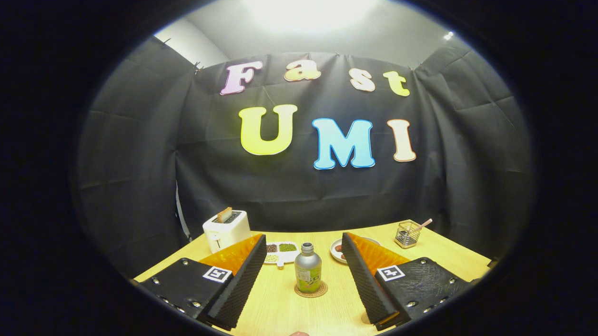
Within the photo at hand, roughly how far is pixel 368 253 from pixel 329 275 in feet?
1.256

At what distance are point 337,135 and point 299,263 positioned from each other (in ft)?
2.223

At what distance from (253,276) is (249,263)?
0.017 meters

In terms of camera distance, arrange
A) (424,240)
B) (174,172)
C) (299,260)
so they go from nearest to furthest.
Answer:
(299,260) → (424,240) → (174,172)

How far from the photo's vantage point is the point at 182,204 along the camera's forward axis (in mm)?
723

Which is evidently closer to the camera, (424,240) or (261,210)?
(424,240)

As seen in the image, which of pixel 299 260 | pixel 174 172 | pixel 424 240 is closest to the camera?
pixel 299 260

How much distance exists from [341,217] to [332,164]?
30.5 cm

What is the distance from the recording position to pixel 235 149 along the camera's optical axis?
0.741 meters

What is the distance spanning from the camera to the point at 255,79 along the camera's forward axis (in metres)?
0.774

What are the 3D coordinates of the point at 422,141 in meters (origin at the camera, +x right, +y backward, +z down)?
(0.797, -0.764, -0.206)

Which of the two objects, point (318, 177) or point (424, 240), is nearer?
point (424, 240)

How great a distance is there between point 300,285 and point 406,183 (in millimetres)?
828

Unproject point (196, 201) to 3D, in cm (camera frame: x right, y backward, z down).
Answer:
(-58.3, -72.4, 20.5)

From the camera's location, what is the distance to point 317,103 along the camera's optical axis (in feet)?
2.534

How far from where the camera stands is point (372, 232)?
0.601 m

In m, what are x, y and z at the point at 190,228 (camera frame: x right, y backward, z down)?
(-0.682, -0.725, 0.415)

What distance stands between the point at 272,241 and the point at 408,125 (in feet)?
3.501

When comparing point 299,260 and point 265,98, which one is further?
point 265,98

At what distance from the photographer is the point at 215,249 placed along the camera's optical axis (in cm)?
37.6

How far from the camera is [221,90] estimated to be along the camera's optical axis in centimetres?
75.9

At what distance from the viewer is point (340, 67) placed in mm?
794

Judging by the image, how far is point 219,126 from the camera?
0.746 meters
